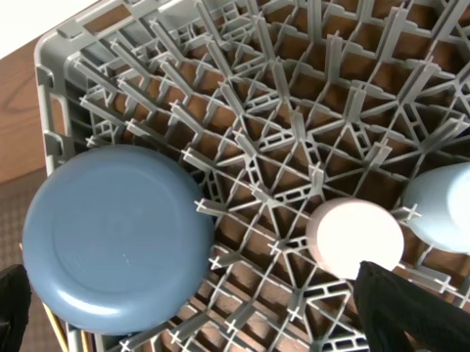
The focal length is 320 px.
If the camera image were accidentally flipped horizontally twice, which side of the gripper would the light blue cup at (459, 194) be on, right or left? right
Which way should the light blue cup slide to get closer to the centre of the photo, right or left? left
